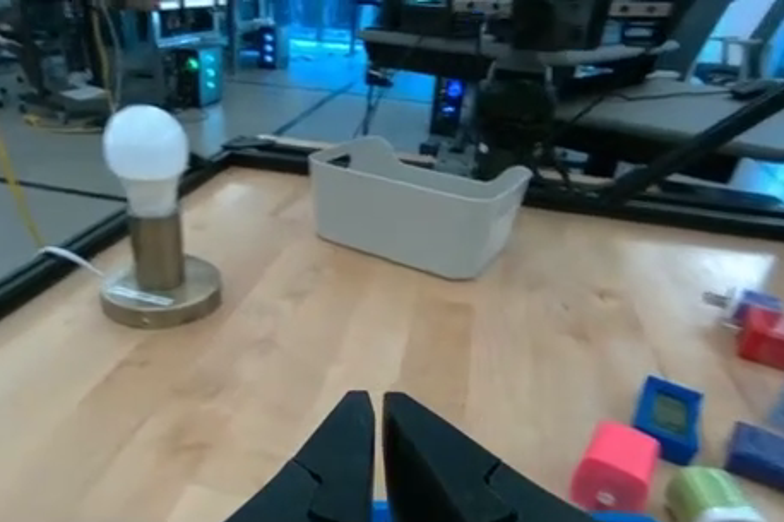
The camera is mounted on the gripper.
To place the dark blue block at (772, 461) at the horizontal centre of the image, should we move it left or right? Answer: Left.
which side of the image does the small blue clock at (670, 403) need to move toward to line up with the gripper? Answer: Left.
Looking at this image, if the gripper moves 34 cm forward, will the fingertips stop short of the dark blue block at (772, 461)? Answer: No.
